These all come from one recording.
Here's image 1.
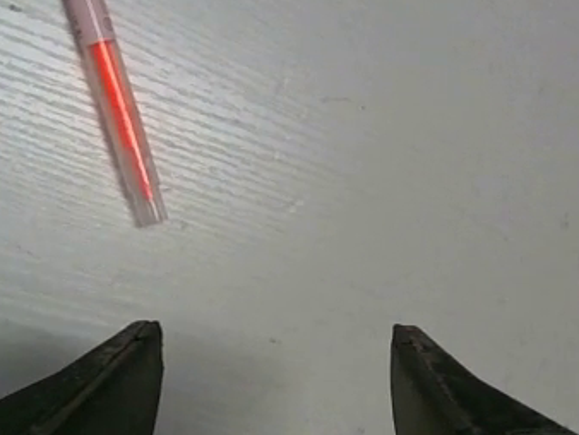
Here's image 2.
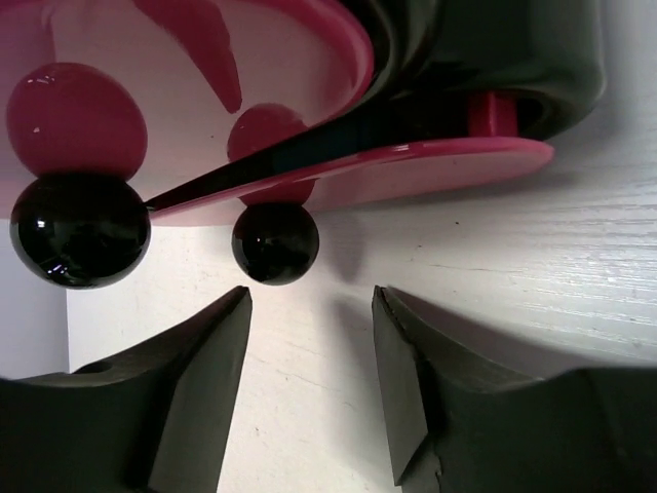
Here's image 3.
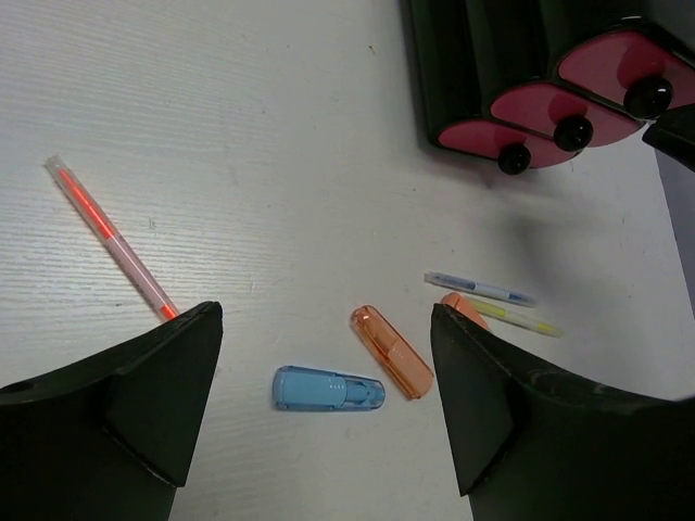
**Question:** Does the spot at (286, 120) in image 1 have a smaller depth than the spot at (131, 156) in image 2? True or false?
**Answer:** False.

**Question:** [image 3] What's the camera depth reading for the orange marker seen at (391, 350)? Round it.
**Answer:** About 32 cm.

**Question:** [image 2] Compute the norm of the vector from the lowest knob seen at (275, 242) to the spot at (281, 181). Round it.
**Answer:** About 4 cm.

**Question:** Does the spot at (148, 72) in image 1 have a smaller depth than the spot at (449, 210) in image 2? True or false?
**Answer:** False.

